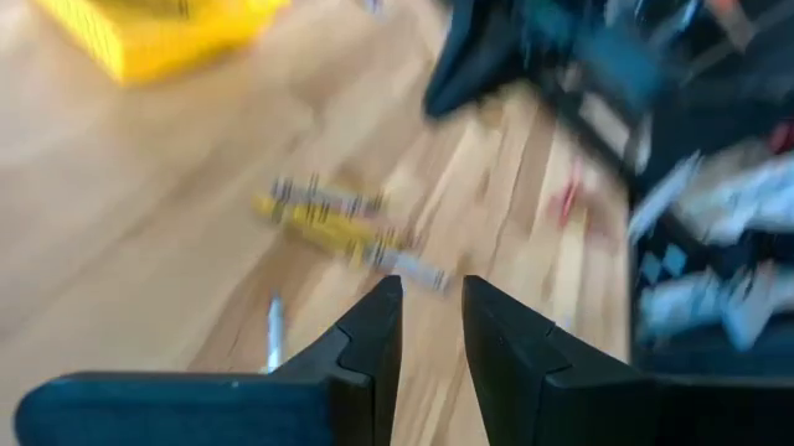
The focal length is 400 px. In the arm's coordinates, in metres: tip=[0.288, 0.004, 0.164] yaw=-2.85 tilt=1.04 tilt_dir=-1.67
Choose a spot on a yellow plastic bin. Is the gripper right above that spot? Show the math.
Yellow plastic bin: at (150, 37)
Spot straight below the gripper: (251, 396)
Offset right in the image: about -0.115 m
Offset up in the image: about 0.183 m
Image right, in the arm's axes = (cos(yaw), sin(yaw)) = (cos(-2.85), sin(-2.85)) = (-0.958, -0.287)
Image up, in the arm's axes = (-sin(yaw), cos(yaw)) = (0.287, -0.958)
Move = offset right * image right + offset up * image up = -0.115 * (-0.958, -0.287) + 0.183 * (0.287, -0.958) = (0.163, -0.142) m
New position = tip + move = (0.288, 0.004) + (0.163, -0.142) = (0.451, -0.138) m
Distance to move = sqrt(0.163^2 + (-0.142)^2) = 0.216 m
Lined up (within 0.02 m)? 0.216 >= 0.02, so no
